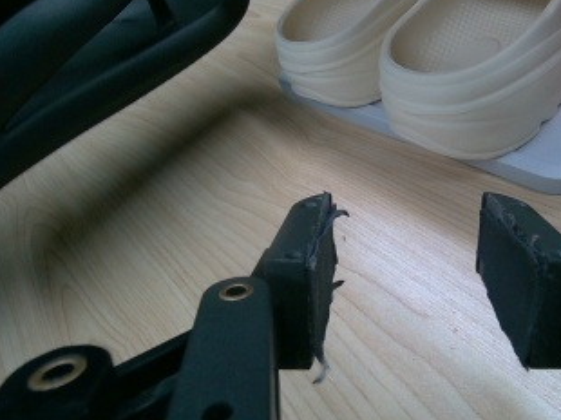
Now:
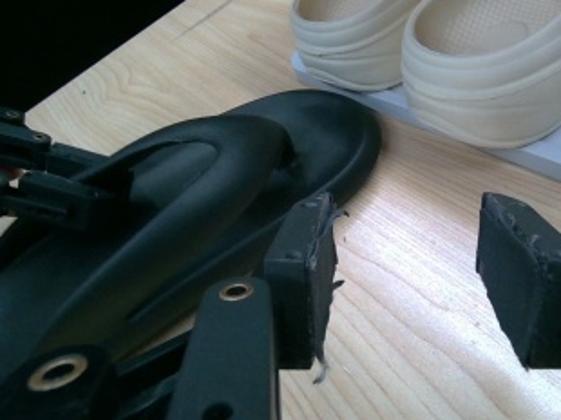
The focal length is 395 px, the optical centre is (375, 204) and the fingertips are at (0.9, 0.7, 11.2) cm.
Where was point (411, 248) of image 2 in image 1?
[393, 258]
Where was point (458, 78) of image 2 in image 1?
[433, 94]
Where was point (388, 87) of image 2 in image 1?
[368, 103]
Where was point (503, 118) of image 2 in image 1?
[479, 131]
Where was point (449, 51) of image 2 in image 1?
[425, 68]
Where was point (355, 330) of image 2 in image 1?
[338, 339]
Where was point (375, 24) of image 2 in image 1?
[355, 43]
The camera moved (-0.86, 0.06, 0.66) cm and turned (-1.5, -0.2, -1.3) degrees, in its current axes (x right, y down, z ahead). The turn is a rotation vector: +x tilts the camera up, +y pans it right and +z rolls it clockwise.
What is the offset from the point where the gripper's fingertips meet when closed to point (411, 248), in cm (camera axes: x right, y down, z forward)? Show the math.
Same point in image 1: (393, 258)
Lens distortion: small
Corrected for the turn = (393, 258) rotated by (1.5, 0.2, 1.3) degrees = (393, 248)
Disparity in x = 393 - 411 = -18 px
Pixels from centre = 393 - 375 = 18 px
Depth = (focal length * move right - pixels from centre * move ahead) / disparity = (395 * (-0.86) - 18 * 0.66) / (-18) = (-339.7 - 11.88) / (-18) = -351.58 / (-18) = 19.5 cm
Right of the camera = (x - centre x) * depth / focal length = (411 - 375) * 19.5 / 395 = 1.8 cm
Down from the camera = (y - centre y) * depth / focal length = (248 - 204) * 19.5 / 395 = 2.2 cm
From the fingertips = (right, down, depth) - fingertips = (1.8, 2.2, 19.5) - (0.9, 0.7, 11.2) = (0.9, 1.5, 8.3) cm
If I closed now, would that point be between the fingertips? no
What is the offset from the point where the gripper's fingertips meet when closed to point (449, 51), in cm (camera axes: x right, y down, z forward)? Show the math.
Same point in image 1: (425, 68)
Lens distortion: small
Corrected for the turn = (425, 68) rotated by (1.5, 0.2, 1.3) degrees = (430, 57)
Disparity in x = 430 - 449 = -19 px
Pixels from centre = 430 - 375 = 55 px
Depth = (focal length * move right - pixels from centre * move ahead) / disparity = (395 * (-0.86) - 55 * 0.66) / (-19) = (-339.7 - 36.3) / (-19) = -376 / (-19) = 19.8 cm
Right of the camera = (x - centre x) * depth / focal length = (449 - 375) * 19.8 / 395 = 3.7 cm
Down from the camera = (y - centre y) * depth / focal length = (51 - 204) * 19.8 / 395 = -7.7 cm
From the fingertips = (right, down, depth) - fingertips = (3.7, -7.7, 19.8) - (0.9, 0.7, 11.2) = (2.8, -8.4, 8.6) cm
If I closed now, would that point be between the fingertips? no
